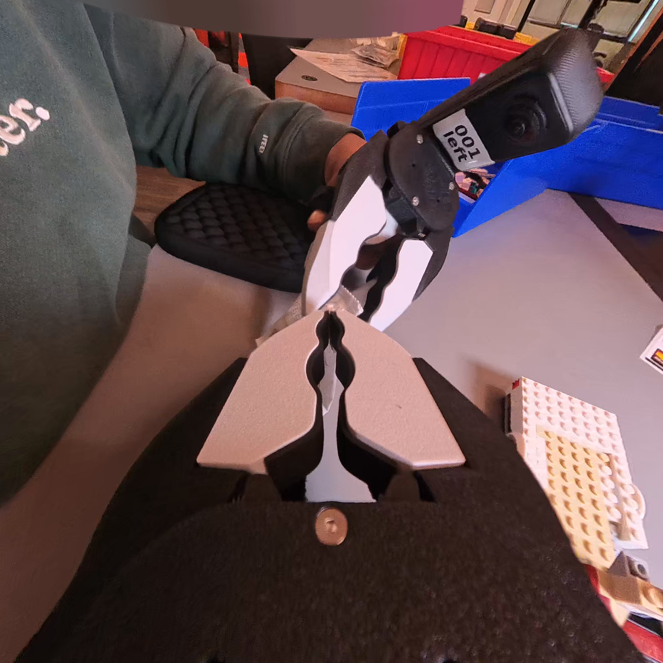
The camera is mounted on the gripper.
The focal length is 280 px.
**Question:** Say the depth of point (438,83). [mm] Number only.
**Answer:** 414

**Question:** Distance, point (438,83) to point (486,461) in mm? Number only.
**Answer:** 545

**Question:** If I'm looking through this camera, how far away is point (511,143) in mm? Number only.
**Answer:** 155

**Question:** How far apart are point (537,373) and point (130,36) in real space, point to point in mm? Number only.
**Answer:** 435

